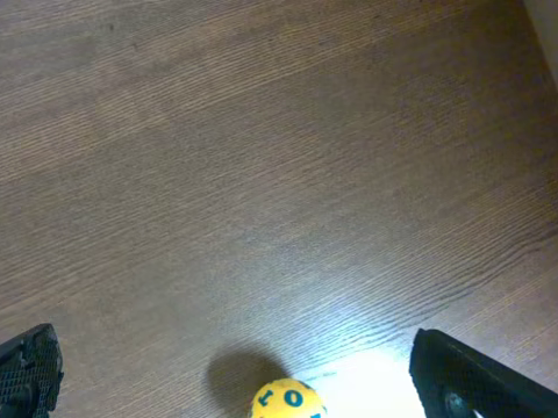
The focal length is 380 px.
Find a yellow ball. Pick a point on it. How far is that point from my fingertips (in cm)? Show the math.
Where the fingertips would meet: pixel (239, 346), depth ≈ 9.5 cm
Yellow ball: pixel (286, 400), depth ≈ 28.4 cm
Ahead = object depth - fingertip depth = 28.4 - 9.5 = 18.9 cm
Right of the fingertips ≈ 3.5 cm
Down from the fingertips ≈ 11.1 cm
Straight-line distance = √(ahead² + right² + down²) = √(18.9² + 3.5² + 11.1²) = 22.2 cm
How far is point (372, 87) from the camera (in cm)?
37.9
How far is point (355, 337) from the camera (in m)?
0.358
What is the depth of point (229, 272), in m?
0.334
